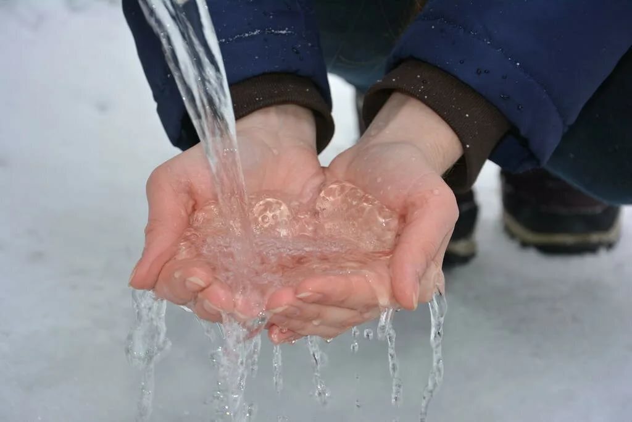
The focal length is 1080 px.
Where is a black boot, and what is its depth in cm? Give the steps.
Position in the image: (556, 215)
Edge pixels: (503, 194), (618, 238)
Size in pixels = √((618 - 503)² + (238 - 194)²) = 123 px
Physical size ≈ 11.1 cm
Distance from the camera = focal length × physical size / size in pixels = 1080 × 11.1 / 123 = 97.5 cm
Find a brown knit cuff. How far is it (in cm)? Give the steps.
Position in the image: (450, 109)
Edge pixels: (391, 71), (492, 149)
Size in pixels = √((492 - 391)² + (149 - 71)²) = 128 px
Physical size ≈ 8.6 cm
Distance from the camera = focal length × physical size / size in pixels = 1080 × 8.6 / 128 = 72.6 cm
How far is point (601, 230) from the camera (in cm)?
97.4
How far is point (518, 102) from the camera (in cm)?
71.2
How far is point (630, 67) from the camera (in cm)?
78.7
